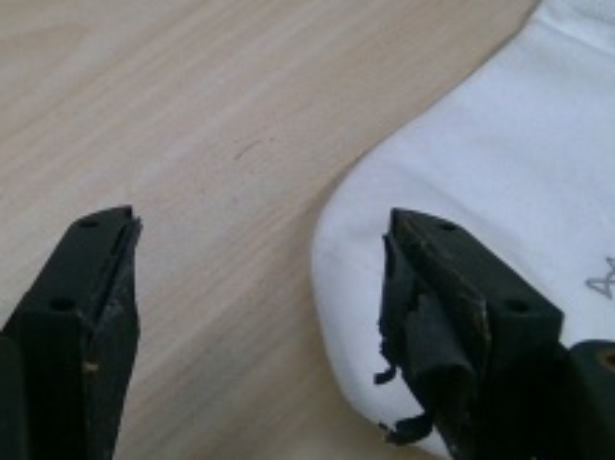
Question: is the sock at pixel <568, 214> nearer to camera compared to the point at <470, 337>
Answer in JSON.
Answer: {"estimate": false}

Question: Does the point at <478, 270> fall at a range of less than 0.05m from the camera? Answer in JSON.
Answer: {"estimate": false}

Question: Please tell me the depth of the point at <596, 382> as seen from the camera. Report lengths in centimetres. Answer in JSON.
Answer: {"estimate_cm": 6.9}

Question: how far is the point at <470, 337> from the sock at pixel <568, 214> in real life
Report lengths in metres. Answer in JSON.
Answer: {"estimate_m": 0.100}

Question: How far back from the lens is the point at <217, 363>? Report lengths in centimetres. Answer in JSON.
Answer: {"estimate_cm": 12.9}

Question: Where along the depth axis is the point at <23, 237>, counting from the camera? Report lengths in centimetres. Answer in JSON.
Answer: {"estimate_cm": 13.1}

